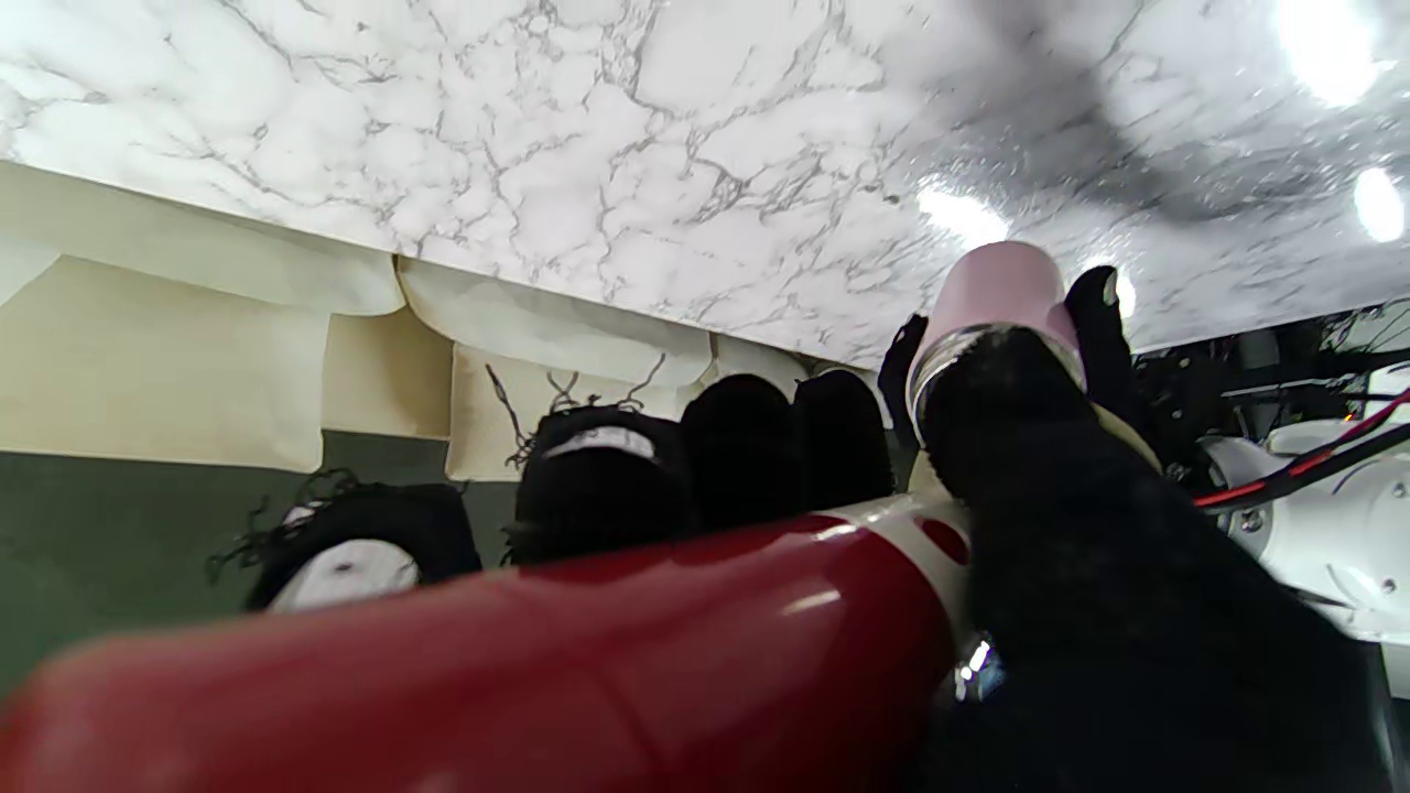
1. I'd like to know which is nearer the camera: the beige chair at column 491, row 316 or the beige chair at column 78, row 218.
The beige chair at column 78, row 218.
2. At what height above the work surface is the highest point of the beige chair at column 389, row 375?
About 11.0 centimetres.
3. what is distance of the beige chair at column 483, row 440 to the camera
About 66.1 centimetres.
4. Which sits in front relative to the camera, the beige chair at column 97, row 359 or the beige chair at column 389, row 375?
The beige chair at column 97, row 359.
